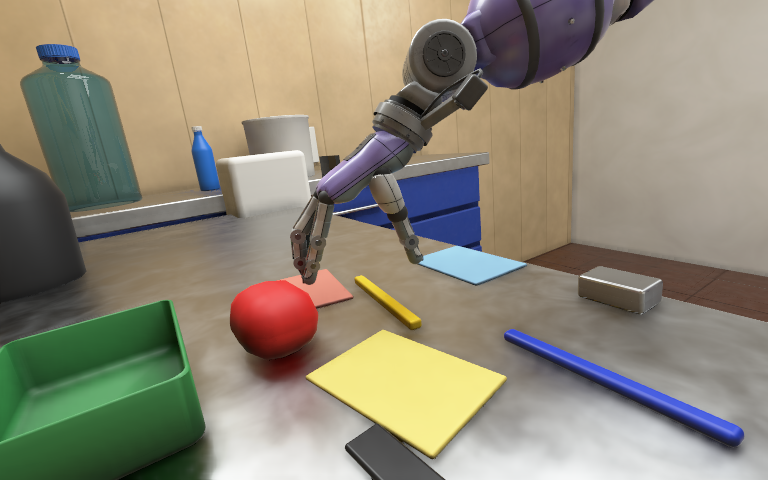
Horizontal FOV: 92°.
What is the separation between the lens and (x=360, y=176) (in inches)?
14.37

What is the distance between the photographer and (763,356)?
26.1cm

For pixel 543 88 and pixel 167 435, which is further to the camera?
pixel 543 88

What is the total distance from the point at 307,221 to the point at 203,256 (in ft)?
1.34

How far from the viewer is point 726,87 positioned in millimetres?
2180

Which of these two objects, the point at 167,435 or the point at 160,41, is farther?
the point at 160,41

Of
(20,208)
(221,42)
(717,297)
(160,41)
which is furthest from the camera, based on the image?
(717,297)

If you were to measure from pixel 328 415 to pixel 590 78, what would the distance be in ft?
10.72

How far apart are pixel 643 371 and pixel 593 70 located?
10.326 ft

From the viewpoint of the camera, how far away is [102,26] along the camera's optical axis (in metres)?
1.35

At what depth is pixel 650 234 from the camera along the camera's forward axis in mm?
2692

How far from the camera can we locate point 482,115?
2.43m

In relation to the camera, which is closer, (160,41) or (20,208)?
(20,208)

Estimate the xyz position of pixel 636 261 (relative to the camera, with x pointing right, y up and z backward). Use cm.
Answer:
(179.2, -15.3, -266.1)

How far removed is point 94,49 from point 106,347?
150.7 cm

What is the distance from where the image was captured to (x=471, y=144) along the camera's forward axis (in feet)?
7.93

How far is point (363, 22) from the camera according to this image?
188.5 centimetres

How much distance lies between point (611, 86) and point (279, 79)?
2.35 meters

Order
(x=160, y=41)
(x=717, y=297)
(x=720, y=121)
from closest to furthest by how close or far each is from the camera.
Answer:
1. (x=160, y=41)
2. (x=717, y=297)
3. (x=720, y=121)

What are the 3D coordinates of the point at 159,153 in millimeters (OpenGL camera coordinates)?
(-902, 348, -1507)

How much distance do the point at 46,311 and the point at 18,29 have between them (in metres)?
1.32

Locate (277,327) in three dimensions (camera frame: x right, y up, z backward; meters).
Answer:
(-0.086, -0.070, -0.301)

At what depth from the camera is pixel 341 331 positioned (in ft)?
1.19
